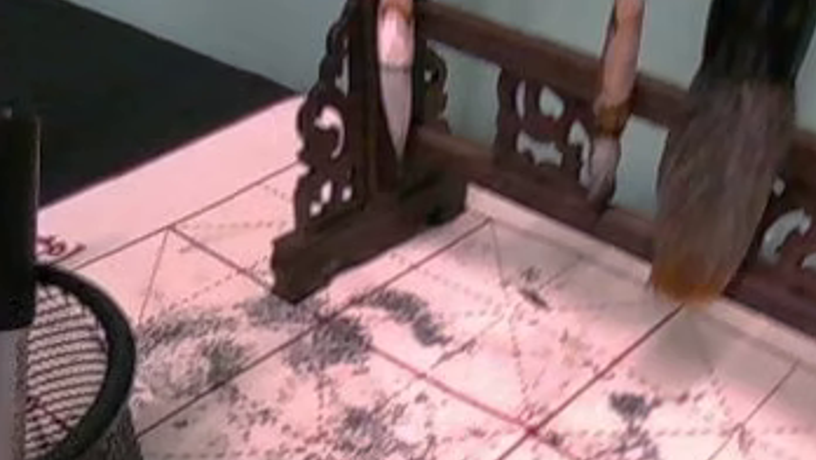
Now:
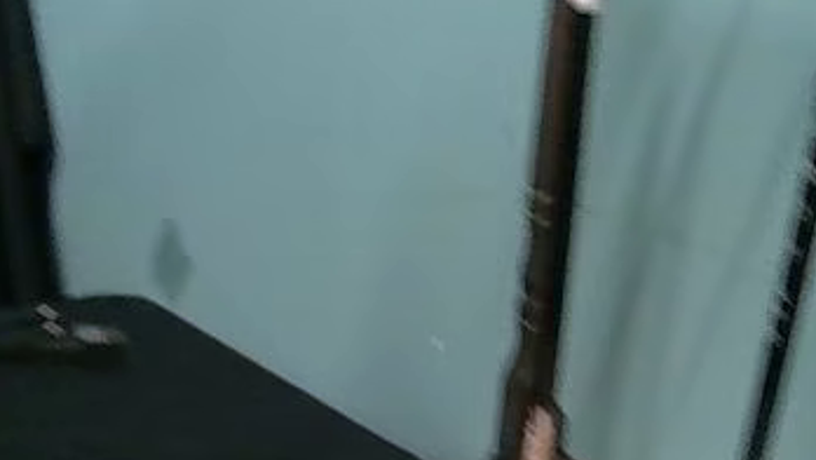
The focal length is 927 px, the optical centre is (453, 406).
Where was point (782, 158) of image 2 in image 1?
out of view
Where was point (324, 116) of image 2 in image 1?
out of view
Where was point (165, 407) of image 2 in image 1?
out of view
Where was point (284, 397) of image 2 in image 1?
[112, 32]
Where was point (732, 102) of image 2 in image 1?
out of view
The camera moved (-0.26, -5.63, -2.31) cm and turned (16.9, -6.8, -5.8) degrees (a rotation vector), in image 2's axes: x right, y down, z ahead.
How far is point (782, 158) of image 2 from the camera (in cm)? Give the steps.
Match in image 1: out of view, so can't triangulate
Depth by eye ≈ 36.3 cm
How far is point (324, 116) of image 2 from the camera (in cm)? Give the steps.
Match in image 1: out of view, so can't triangulate
Depth by eye ≈ 56.4 cm
